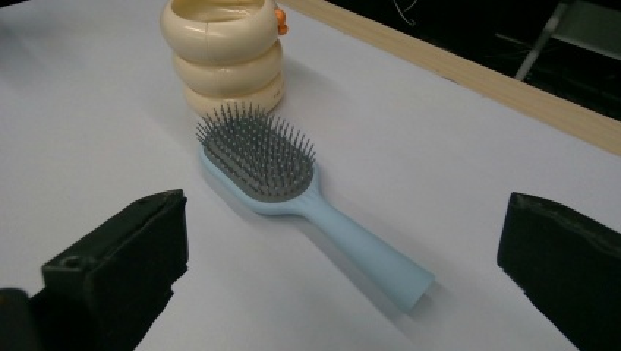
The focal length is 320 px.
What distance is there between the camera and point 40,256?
0.231 meters

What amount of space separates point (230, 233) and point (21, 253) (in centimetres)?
15.2

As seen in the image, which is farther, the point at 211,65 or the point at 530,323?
the point at 211,65

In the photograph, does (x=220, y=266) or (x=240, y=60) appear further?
(x=240, y=60)

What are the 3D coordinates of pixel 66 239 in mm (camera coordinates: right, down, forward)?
(-185, 49, 240)

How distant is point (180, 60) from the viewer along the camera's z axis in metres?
0.275

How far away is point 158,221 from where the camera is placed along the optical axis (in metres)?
0.071

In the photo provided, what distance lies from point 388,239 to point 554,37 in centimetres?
154.7

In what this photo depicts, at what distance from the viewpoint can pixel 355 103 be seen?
342mm

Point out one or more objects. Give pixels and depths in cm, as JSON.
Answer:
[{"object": "holder", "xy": [223, 56], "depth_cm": 25.6}, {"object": "hairbrush", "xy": [271, 160], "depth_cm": 25.2}]

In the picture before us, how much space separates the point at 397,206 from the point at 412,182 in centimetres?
3.1

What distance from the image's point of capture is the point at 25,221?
24.9cm

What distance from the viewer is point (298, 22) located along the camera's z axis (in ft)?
1.486

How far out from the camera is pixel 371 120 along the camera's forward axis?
0.326m

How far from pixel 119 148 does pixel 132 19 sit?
0.883 ft

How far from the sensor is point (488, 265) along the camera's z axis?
22.6cm

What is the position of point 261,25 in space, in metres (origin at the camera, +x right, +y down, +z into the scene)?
(-0.040, -0.122, 0.258)

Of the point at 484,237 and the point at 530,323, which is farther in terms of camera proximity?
the point at 484,237
